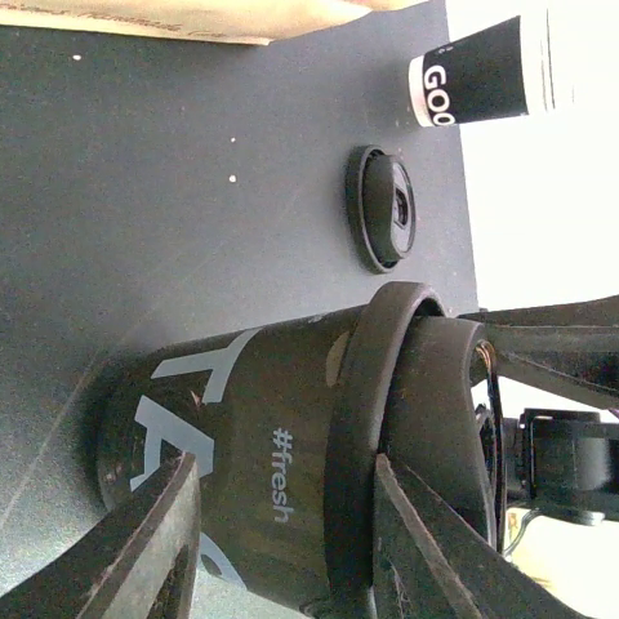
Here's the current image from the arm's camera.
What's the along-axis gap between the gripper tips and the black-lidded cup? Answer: approx. 0.380 meters
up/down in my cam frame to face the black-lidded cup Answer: up
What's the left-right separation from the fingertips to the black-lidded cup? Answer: right 0.171 meters
